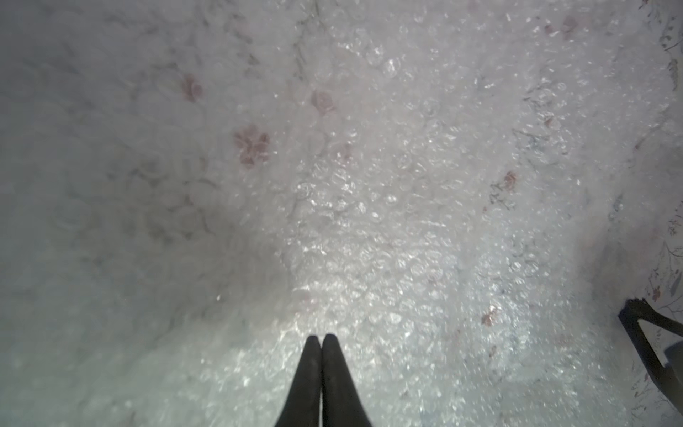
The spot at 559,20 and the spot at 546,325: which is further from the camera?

the spot at 546,325

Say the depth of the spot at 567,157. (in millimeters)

170 mm

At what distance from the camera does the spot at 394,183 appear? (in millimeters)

126 mm

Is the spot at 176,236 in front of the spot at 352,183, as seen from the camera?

yes

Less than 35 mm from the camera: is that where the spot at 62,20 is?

no

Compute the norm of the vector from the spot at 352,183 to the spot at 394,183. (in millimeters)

24 mm

